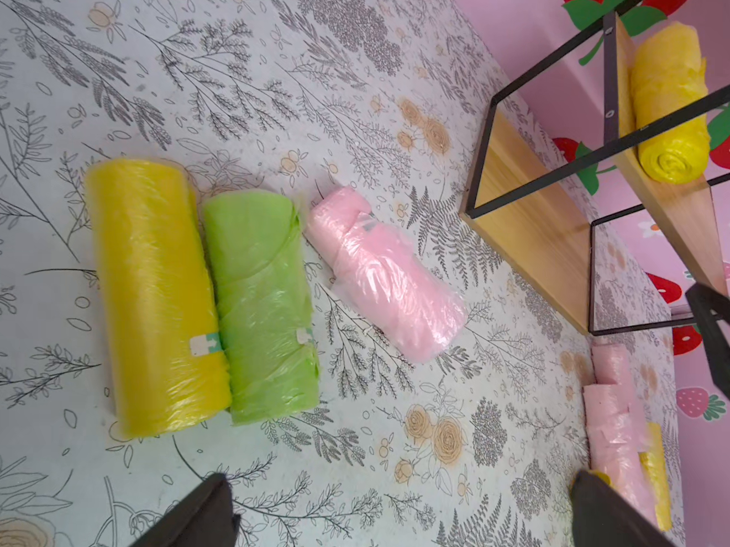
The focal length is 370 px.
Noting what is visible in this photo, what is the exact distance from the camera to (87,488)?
0.21 m

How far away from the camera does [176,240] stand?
21.7cm

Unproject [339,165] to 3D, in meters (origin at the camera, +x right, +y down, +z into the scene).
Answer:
(-0.022, -0.091, 0.343)

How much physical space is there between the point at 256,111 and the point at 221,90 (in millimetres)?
27

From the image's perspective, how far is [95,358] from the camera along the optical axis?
0.22 meters

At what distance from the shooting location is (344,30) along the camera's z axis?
15.21 inches

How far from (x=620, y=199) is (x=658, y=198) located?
0.44 m

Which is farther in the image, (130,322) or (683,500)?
(683,500)

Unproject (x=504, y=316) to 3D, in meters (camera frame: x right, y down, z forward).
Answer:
(0.168, 0.049, 0.428)

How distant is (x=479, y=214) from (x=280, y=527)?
1.086ft

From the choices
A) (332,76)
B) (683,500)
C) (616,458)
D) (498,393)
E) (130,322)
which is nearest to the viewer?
(130,322)

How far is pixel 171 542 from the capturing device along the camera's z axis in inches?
2.92

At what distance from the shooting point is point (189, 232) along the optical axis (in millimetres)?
226

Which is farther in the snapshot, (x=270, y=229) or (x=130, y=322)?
(x=270, y=229)

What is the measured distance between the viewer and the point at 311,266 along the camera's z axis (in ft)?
1.00

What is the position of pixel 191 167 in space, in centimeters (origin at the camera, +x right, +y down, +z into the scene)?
(-11.8, -6.9, 27.4)

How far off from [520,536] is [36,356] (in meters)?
0.42

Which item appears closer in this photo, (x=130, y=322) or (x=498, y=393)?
(x=130, y=322)

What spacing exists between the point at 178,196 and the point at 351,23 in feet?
0.92

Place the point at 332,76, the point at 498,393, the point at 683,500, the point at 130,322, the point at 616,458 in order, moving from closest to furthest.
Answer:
the point at 130,322 < the point at 332,76 < the point at 498,393 < the point at 616,458 < the point at 683,500

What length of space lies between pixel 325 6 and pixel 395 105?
109 mm

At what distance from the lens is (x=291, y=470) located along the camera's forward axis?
0.863 ft

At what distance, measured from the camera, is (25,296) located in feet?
0.70
